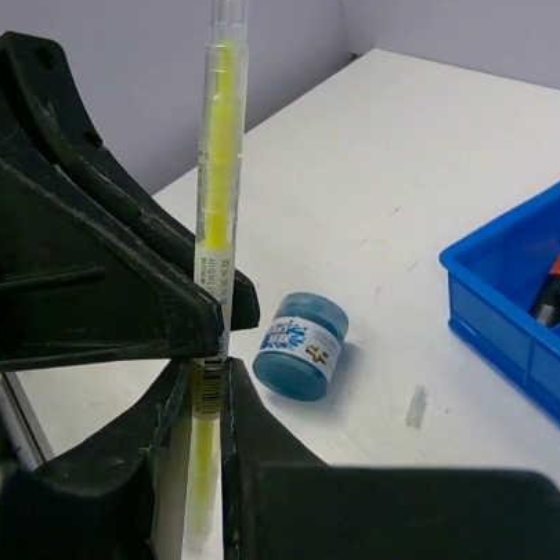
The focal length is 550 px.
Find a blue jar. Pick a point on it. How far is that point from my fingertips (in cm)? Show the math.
Where the fingertips would meet: pixel (206, 371), depth ≈ 14.9 cm
Blue jar: pixel (300, 350), depth ≈ 42.6 cm
Forward = object depth − fingertip depth = 42.6 − 14.9 = 27.7 cm
Right of the fingertips ≈ 6.3 cm
Down from the fingertips ≈ 1.9 cm
Total distance = √(forward² + right² + down²) = √(27.7² + 6.3² + 1.9²) = 28.5 cm
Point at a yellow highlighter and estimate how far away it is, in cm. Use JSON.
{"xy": [226, 50], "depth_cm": 11.5}
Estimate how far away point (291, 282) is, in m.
0.56
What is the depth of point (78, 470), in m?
0.07
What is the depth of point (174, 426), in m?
0.10
